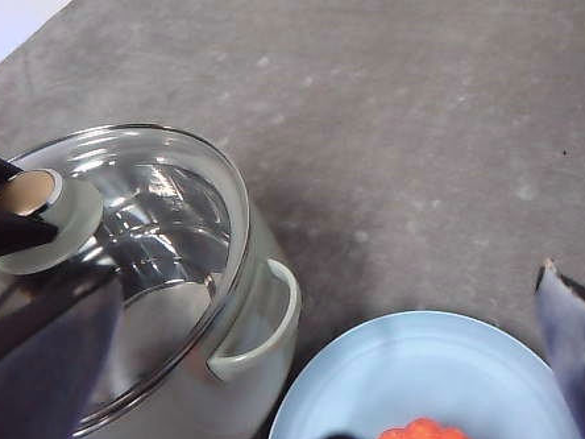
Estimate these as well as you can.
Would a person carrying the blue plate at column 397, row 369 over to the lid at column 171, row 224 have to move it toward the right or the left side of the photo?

Left

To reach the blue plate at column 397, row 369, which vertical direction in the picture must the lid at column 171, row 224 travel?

Down

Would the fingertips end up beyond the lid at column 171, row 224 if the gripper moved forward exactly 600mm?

Yes

